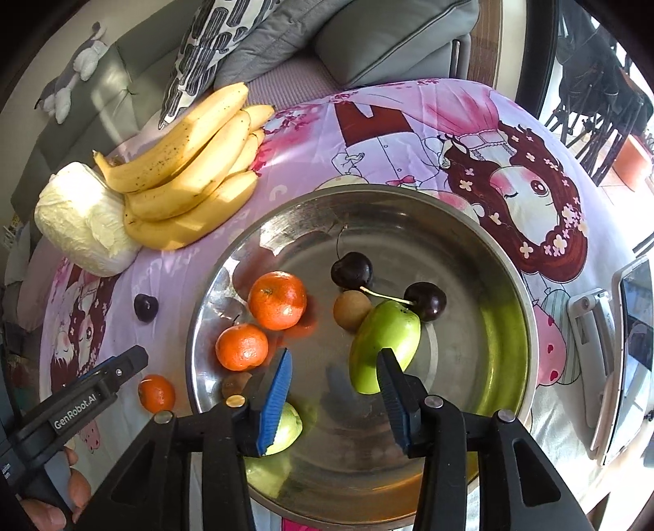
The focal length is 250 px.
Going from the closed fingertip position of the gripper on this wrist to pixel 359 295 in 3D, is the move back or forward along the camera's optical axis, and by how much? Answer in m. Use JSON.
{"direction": "forward", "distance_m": 0.031}

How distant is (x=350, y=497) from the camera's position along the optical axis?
0.398ft

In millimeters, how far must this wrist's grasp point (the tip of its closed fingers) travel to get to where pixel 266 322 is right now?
56

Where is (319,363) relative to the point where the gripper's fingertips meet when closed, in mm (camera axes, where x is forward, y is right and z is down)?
(40, -10, 16)

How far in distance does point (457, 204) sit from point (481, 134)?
127 mm

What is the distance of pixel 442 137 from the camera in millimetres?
217

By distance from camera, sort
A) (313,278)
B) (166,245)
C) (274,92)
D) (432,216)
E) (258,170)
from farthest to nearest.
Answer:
(274,92)
(258,170)
(166,245)
(313,278)
(432,216)

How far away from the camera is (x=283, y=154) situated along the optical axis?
25.7 cm

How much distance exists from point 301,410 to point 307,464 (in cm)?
4.1

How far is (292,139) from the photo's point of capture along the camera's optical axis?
0.27 m

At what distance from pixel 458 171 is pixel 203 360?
269 mm

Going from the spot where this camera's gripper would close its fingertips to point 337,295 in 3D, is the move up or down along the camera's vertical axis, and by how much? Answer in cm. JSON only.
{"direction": "up", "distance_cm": 3.1}

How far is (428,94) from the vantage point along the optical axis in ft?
0.83

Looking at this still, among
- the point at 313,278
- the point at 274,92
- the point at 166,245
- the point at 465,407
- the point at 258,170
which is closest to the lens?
the point at 465,407

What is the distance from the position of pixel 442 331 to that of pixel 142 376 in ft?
0.93

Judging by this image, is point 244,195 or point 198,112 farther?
point 244,195

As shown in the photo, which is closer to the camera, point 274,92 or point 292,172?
point 292,172

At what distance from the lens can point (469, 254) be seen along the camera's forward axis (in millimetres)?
152

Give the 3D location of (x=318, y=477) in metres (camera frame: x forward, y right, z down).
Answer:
(0.136, -0.009, 0.130)

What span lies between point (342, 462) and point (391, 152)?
0.894 ft

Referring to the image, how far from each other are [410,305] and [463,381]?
6.4 centimetres

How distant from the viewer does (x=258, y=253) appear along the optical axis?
190 mm

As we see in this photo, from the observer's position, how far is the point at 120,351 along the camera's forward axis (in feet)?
0.70

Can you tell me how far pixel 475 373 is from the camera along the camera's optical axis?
0.14 meters

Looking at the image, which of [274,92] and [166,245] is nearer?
[166,245]

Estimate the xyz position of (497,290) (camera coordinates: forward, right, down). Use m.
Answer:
(0.137, 0.107, 0.002)

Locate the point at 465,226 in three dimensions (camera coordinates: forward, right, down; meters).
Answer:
(0.147, 0.089, -0.041)
